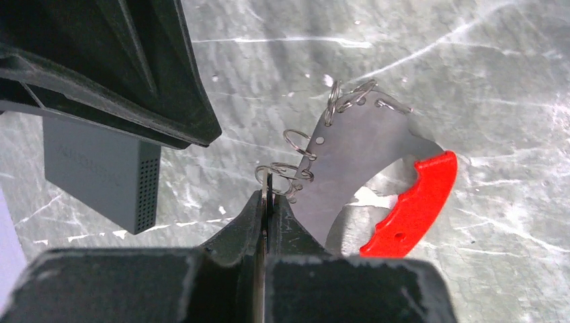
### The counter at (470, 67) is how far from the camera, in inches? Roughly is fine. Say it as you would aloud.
six inches

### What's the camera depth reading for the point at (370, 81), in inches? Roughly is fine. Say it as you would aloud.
seven inches

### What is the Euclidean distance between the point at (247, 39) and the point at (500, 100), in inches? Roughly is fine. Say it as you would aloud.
six inches

